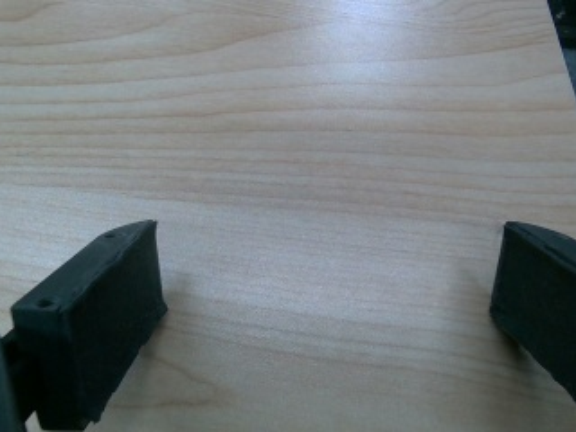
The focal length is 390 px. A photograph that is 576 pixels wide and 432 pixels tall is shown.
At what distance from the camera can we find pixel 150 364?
94 mm

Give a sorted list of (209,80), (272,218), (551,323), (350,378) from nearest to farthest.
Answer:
1. (551,323)
2. (350,378)
3. (272,218)
4. (209,80)

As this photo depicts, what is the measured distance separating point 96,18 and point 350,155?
117 mm

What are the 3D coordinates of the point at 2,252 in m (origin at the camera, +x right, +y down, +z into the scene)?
(-0.078, 0.010, 0.108)

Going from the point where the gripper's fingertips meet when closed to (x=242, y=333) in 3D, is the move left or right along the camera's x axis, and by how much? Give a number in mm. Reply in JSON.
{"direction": "left", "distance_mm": 22}

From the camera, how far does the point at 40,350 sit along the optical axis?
5.9 centimetres

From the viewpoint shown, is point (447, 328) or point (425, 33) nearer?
point (447, 328)

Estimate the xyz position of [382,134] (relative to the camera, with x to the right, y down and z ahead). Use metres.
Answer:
(0.031, -0.026, 0.126)

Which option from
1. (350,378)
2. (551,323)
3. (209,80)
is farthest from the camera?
(209,80)

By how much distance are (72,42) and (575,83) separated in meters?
1.332

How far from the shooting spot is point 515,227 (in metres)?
0.081

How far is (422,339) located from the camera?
96 millimetres

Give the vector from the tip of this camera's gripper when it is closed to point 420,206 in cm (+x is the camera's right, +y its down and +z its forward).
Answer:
(2.8, -0.9, 0.1)

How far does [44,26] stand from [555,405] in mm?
206

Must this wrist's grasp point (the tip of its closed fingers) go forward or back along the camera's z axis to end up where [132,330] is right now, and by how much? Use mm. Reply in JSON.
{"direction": "back", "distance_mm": 36}

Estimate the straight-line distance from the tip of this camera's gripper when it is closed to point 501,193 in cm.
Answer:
5.5

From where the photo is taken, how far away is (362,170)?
0.120 metres

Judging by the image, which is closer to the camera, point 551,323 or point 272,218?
point 551,323

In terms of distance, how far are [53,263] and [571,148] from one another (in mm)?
159

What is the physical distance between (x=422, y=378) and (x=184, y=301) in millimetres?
61

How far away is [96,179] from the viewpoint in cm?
11.9

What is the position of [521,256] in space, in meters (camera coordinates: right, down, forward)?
(0.047, 0.008, 0.077)

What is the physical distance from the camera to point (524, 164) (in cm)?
12.0

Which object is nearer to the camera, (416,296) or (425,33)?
(416,296)

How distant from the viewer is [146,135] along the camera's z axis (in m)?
0.127

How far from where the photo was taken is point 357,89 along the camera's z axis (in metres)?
0.135
